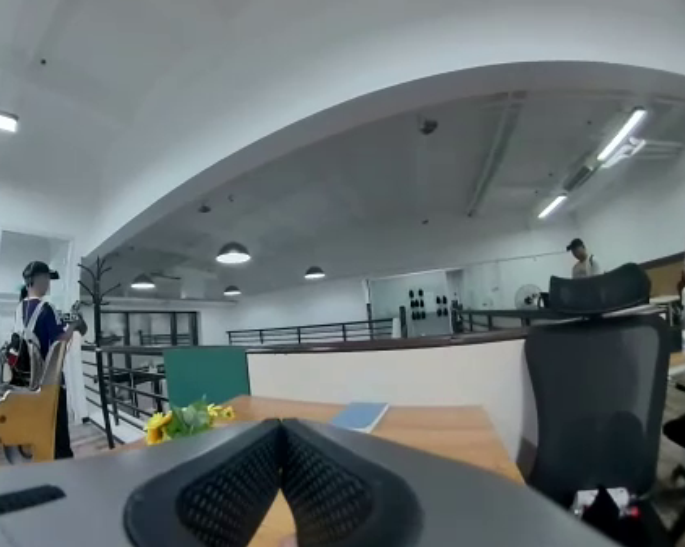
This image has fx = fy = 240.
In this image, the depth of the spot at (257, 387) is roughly 3 feet.
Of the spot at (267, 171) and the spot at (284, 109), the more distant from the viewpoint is the spot at (267, 171).
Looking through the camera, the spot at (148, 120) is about 6 feet away.
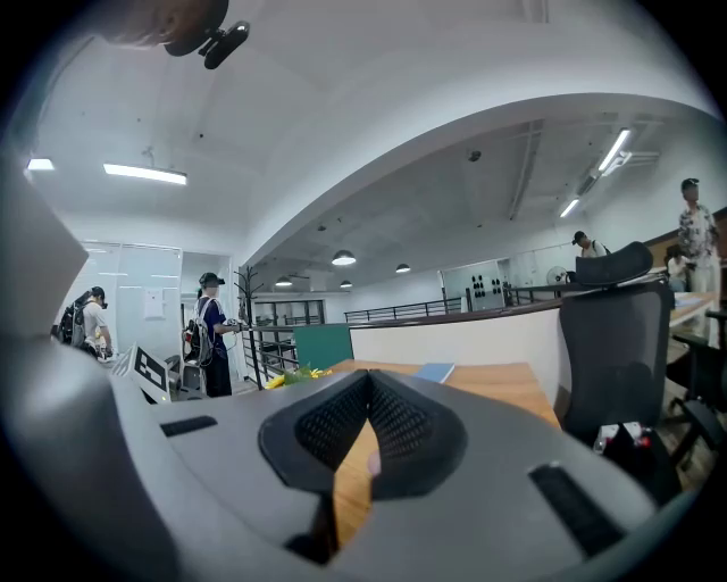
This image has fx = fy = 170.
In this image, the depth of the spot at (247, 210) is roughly 9 feet.
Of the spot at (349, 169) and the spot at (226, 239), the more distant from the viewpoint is the spot at (226, 239).
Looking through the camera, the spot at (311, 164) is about 5 feet away.
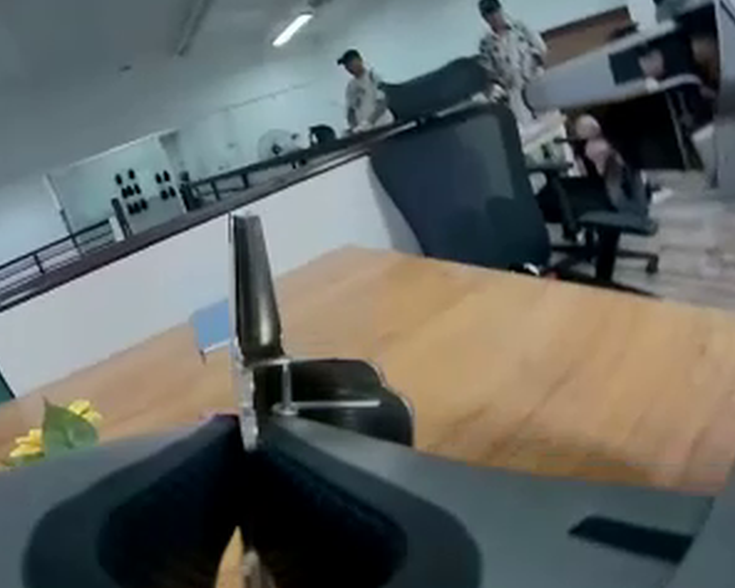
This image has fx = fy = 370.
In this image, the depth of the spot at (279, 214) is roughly 3 feet.
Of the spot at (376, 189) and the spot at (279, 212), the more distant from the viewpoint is the spot at (376, 189).
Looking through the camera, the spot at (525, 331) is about 2 feet away.
